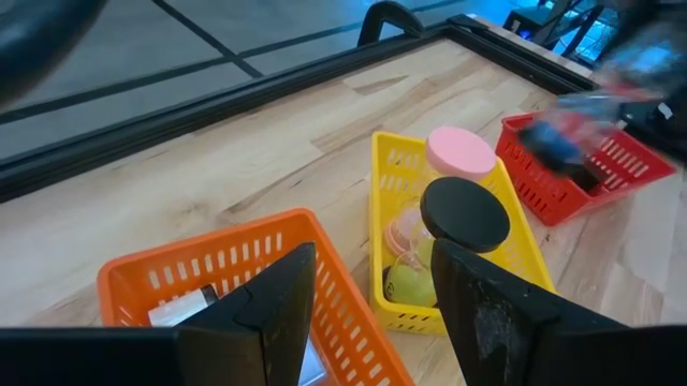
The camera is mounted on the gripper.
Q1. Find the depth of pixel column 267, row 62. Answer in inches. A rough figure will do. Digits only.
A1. 83

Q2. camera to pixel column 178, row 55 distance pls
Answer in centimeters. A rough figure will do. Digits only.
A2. 198

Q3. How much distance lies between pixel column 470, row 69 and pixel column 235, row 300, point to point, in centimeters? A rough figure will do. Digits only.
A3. 57

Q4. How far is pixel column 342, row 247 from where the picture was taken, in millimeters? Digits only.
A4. 270

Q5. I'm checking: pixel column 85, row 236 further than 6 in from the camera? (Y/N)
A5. Y.

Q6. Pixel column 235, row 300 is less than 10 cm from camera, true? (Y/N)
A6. Y.

